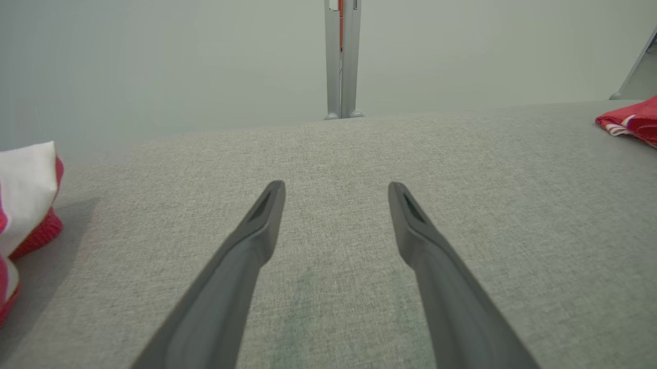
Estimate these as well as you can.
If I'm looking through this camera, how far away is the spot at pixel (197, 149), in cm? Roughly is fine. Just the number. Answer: 26
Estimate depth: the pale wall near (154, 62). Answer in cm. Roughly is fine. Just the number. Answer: 50
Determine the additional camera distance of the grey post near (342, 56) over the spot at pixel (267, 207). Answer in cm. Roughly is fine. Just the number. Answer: 48
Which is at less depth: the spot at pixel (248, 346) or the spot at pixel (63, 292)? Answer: spot at pixel (248, 346)
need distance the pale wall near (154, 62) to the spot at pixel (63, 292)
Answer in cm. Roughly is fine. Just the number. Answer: 52
